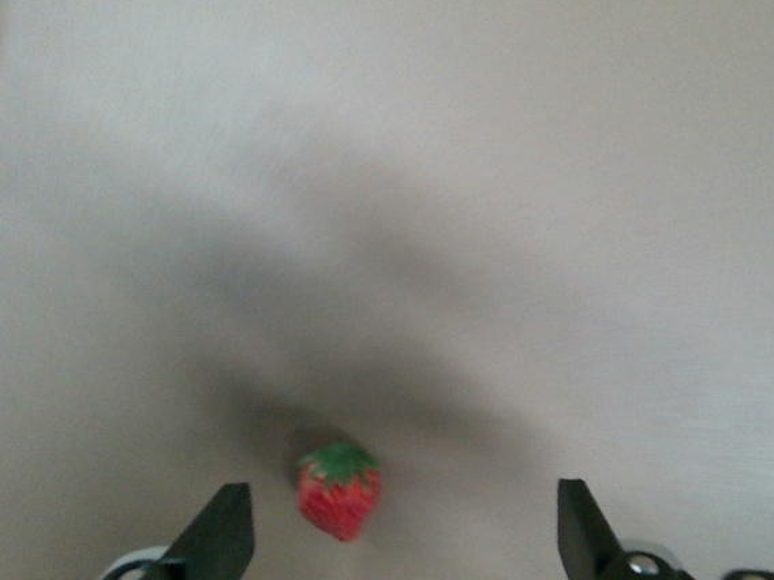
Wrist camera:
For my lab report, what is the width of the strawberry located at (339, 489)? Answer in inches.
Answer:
1.4 inches.
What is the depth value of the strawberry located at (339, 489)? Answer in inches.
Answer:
8.0 inches.
